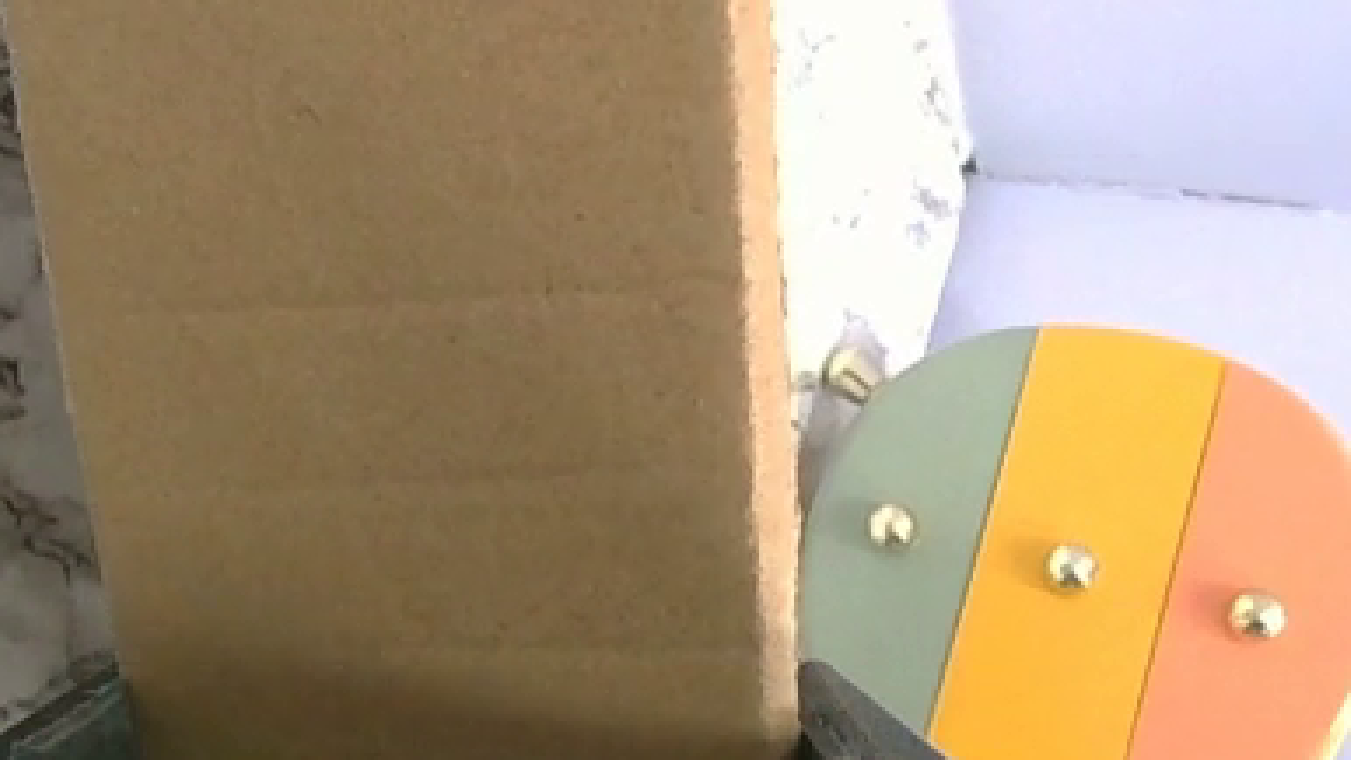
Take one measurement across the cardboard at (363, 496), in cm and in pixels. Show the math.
Physical size ≈ 6.1 cm
Endpoints: (96, 510), (788, 475)
Apparent size = √((788 − 96)² + (510 − 475)²) = 693 px
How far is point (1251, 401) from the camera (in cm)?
56.7
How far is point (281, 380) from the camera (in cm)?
11.6
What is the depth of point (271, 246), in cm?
11.3
